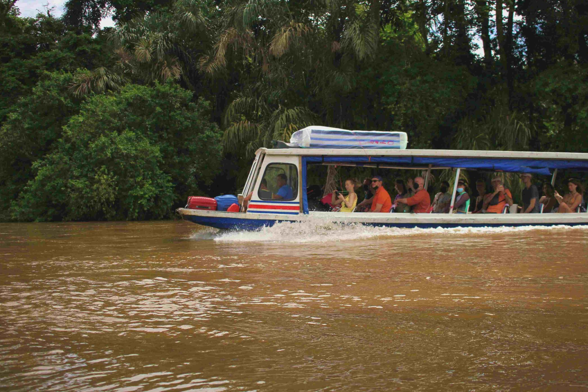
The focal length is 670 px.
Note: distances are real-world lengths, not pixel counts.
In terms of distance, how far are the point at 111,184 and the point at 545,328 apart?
16.4 m

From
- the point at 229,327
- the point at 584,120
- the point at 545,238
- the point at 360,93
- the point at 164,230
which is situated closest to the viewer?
the point at 229,327

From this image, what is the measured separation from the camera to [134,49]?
24730 millimetres

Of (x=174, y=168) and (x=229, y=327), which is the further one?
(x=174, y=168)

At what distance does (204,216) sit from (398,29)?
13548 millimetres

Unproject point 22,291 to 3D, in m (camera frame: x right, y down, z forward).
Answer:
(-2.88, 1.02, 7.22)

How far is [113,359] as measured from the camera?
454 cm

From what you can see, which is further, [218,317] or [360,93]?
[360,93]

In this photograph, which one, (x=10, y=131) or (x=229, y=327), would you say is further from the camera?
(x=10, y=131)

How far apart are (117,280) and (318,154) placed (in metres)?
5.58

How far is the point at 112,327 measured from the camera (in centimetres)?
545

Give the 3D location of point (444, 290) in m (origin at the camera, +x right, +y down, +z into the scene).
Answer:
(1.57, 0.99, 6.94)

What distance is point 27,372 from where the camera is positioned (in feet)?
14.0

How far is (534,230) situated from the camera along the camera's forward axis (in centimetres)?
1309

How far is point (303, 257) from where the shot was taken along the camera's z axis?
9688 millimetres

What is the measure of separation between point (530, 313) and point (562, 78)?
15719 millimetres

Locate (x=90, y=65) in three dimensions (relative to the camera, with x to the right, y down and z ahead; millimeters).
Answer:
(-7906, -5081, 26061)

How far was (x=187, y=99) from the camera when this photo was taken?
22353 mm

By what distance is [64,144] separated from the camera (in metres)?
21.2

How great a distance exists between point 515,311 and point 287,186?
7.17 metres

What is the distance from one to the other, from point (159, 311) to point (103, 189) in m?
14.3

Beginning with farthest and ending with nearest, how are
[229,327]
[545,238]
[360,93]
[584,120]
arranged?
1. [360,93]
2. [584,120]
3. [545,238]
4. [229,327]

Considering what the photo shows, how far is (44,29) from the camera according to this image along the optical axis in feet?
92.5
